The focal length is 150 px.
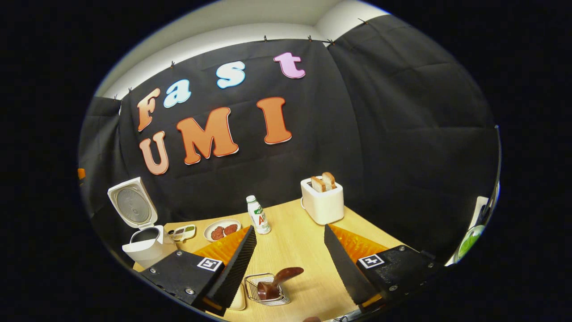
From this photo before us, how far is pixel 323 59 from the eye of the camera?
2.335ft

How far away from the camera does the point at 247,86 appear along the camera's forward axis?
673mm

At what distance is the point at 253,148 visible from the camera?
0.747 m

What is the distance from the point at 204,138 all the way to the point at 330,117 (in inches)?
29.00

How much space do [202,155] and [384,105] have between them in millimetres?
1053

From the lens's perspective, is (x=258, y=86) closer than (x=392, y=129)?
No

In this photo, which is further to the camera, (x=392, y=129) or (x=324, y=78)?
(x=324, y=78)

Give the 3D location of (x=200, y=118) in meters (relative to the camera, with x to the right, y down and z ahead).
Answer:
(-0.478, -0.286, 0.651)

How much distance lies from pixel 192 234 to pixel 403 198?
1.159 meters

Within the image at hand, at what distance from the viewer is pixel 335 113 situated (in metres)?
0.792

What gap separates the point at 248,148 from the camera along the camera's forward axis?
2.429 feet

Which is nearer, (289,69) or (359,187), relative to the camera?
(289,69)

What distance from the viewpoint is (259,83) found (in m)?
0.683

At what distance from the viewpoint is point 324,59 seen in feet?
2.338

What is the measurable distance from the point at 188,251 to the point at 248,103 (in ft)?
2.929

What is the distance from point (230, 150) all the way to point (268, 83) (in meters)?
0.476

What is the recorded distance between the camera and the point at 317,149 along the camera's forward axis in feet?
2.663

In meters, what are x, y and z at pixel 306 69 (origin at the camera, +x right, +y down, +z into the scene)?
(0.121, -0.671, 0.716)

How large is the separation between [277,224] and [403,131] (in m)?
0.797

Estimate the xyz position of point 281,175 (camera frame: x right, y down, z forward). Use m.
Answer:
(-0.032, 0.073, 0.802)

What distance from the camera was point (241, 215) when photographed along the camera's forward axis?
720mm
